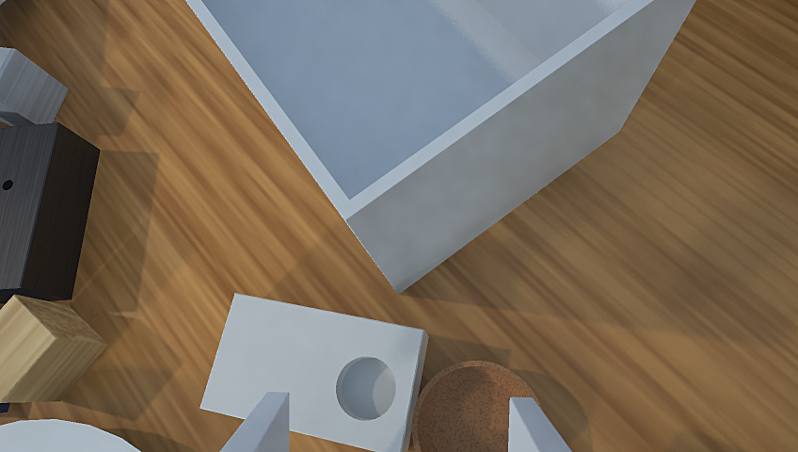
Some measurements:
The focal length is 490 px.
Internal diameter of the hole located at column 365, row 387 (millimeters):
23 mm
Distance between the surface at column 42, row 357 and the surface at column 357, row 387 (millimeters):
131 mm
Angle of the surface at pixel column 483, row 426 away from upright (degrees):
90 deg
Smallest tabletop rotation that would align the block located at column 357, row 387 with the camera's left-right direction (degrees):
12 deg
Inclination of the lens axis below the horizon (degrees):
70 deg
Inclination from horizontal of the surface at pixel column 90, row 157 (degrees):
90 deg
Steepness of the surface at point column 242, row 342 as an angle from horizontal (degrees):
0 deg
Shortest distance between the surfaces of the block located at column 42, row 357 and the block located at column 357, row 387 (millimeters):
67 mm
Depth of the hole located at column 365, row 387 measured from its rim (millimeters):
9 mm
